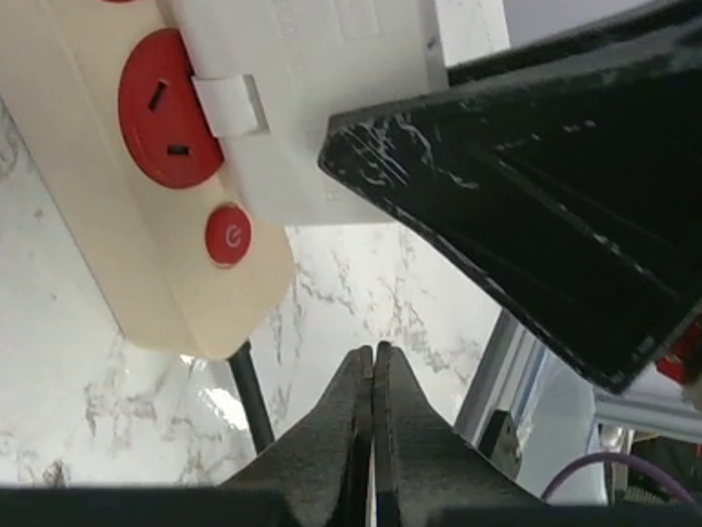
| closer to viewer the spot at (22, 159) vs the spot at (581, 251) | The spot at (581, 251). |
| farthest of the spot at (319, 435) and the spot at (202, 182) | The spot at (202, 182). |
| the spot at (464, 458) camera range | 8.6cm. |
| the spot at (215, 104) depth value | 16.4cm. |
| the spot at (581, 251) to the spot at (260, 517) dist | 11.3cm. |
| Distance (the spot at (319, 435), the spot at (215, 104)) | 9.5cm. |
